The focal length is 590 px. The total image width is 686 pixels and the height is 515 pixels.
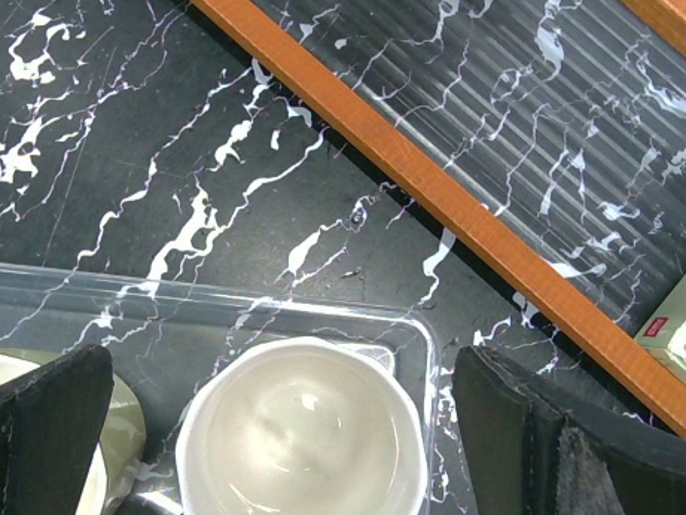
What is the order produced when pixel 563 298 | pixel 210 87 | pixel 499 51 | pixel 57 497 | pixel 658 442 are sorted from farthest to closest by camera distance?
pixel 499 51 → pixel 210 87 → pixel 563 298 → pixel 57 497 → pixel 658 442

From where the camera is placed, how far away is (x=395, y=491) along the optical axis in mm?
198

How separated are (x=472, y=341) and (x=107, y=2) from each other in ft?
0.903

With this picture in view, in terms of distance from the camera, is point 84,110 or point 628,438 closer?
point 628,438

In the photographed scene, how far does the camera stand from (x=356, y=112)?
0.305m

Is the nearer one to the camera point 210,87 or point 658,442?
point 658,442

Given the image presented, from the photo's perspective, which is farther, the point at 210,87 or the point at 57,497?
the point at 210,87

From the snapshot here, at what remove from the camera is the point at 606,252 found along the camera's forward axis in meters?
0.333

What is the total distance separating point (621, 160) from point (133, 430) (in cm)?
30.0

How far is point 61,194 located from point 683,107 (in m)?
0.354

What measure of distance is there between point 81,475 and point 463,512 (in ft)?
0.764

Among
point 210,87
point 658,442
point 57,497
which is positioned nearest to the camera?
point 658,442

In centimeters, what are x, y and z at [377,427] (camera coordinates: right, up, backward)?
(1.2, -6.2, -21.0)

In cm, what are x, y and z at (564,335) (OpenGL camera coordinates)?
(12.1, -4.3, -32.3)

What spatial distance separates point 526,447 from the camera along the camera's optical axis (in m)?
0.104

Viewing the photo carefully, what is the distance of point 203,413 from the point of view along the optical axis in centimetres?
18.8

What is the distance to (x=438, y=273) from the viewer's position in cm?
32.2

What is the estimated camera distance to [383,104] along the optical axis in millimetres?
333

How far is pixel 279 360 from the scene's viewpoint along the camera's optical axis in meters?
0.201

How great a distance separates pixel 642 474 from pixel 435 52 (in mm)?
307

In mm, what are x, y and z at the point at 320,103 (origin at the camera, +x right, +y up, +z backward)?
(-12, 78, -303)

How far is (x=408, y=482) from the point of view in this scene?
0.195m

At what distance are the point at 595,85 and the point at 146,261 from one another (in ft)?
0.895
